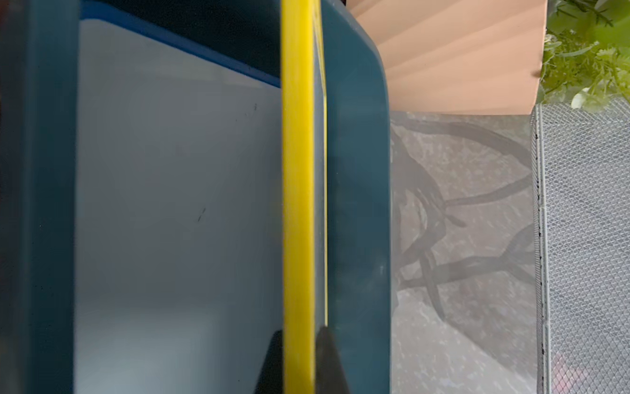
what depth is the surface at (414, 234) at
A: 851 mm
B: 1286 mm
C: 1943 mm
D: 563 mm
D: 563 mm
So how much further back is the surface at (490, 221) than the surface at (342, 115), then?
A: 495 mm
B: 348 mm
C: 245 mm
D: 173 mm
C: 245 mm
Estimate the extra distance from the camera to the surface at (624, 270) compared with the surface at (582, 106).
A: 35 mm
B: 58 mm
B: 58 mm
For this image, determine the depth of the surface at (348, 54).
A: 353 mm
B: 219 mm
B: 219 mm
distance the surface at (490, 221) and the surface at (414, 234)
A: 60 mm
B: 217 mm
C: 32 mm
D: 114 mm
D: 114 mm
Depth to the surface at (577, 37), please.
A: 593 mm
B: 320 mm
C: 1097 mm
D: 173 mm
B: 320 mm
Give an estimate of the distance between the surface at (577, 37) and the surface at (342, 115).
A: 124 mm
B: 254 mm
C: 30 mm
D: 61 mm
B: 254 mm
